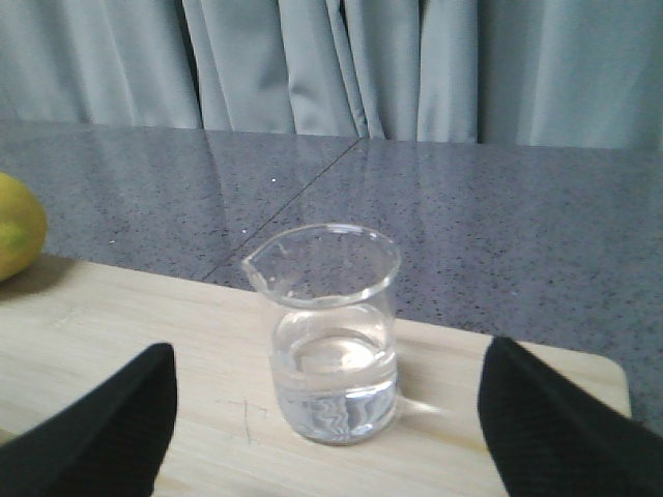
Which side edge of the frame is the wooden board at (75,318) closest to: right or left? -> left
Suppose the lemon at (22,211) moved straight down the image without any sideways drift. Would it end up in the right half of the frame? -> no
